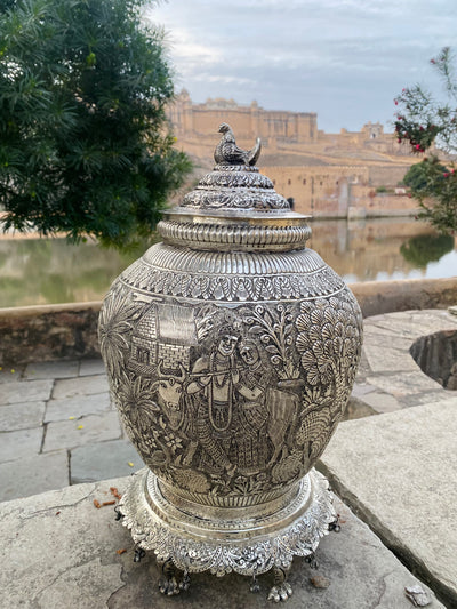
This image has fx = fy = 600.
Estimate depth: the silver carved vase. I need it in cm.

I'd say 54.4 cm.

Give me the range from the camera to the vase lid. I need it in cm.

It's 59.4 cm away.

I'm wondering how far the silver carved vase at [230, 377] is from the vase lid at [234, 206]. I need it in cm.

Around 17.1 cm.

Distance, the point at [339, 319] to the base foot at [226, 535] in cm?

I get 25.5 cm.

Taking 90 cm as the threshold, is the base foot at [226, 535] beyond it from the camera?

No

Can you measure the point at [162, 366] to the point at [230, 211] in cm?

About 16.3 cm apart.

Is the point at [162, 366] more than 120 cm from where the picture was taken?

No

